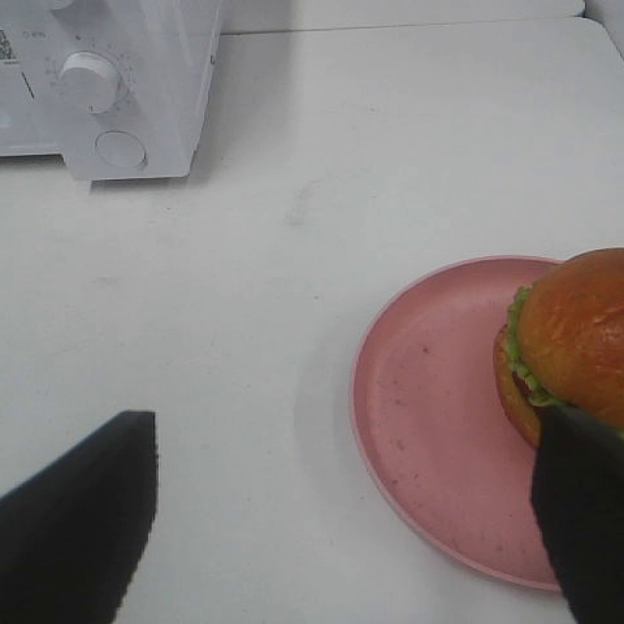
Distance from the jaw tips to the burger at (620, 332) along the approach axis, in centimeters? 16.3
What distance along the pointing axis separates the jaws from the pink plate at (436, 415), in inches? 8.9
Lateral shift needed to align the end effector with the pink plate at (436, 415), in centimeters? right by 5.7
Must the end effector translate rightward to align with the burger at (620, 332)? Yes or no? Yes.
